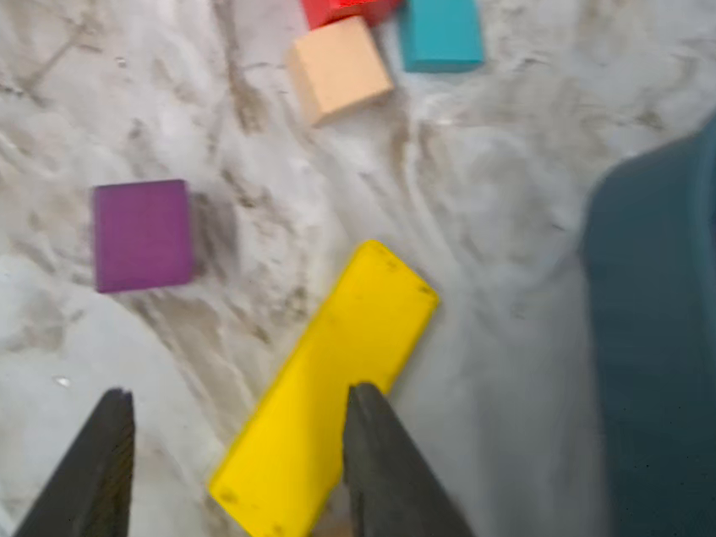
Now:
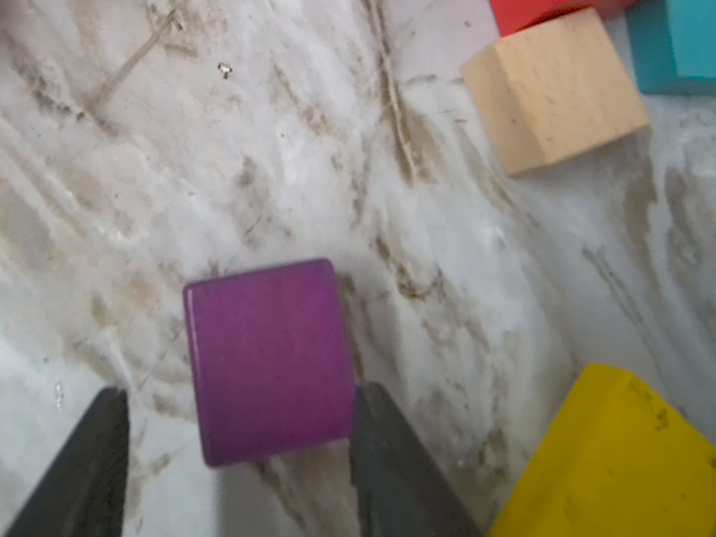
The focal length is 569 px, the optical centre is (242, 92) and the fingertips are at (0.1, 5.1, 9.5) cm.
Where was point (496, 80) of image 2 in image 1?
[296, 63]
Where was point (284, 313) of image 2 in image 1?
[151, 207]
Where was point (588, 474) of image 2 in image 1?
[344, 299]
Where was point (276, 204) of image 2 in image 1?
[155, 149]
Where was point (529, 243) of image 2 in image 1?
[325, 169]
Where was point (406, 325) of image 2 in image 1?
[242, 224]
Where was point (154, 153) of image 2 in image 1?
[72, 118]
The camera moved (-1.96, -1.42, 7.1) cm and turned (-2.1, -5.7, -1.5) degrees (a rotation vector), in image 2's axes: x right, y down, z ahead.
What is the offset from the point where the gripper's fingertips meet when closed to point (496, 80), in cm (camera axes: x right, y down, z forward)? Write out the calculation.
Same point in image 1: (296, 63)
Lens distortion: small
Without the rotation = (296, 63) rotated by (2.1, 5.7, 1.5) degrees = (355, 44)
Parallax in x = 355 − 496 = -141 px
Pixels from centre = 355 − 242 = 113 px
Depth = (focal length × move right − pixels from centre × move ahead) ÷ parallax = (569 × (-1.96) − 113 × 7.1) ÷ (-141) = (-1115.24 − 802.3) ÷ (-141) = -1917.54 ÷ (-141) = 13.6 cm
Right of the camera = (x − centre x) × depth ÷ focal length = (496 − 242) × 13.6 ÷ 569 = 6.1 cm
Down from the camera = (y − centre y) × depth ÷ focal length = (80 − 92) × 13.6 ÷ 569 = -0.3 cm
From the fingertips = (right, down, depth) − fingertips = (6.1, -0.3, 13.6) − (0.1, 5.1, 9.5) = (6.0, -5.4, 4.1) cm
Would the fingertips close on that exact spot? no
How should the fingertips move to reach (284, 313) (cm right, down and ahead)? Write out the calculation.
Same point in image 1: (151, 207)
Lens distortion: small
Without the rotation = (151, 207) rotated by (2.1, 5.7, 1.5) degrees = (206, 183)
Parallax in y = 183 − 313 = -130 px
Pixels from centre = 183 − 92 = 91 px
Depth = (focal length × move down − pixels from centre × move ahead) ÷ parallax = (569 × (-1.42) − 91 × 7.1) ÷ (-130) = (-807.98 − 646.1) ÷ (-130) = -1454.08 ÷ (-130) = 11.2 cm
Right of the camera ≈ 0.8 cm
Down from the camera ≈ 4.1 cm
From the fingertips = (right, down, depth) − fingertips = (0.8, 4.1, 11.2) − (0.1, 5.1, 9.5) = (0.7, -1.0, 1.7) cm
Would the fingertips close on that exact spot? no
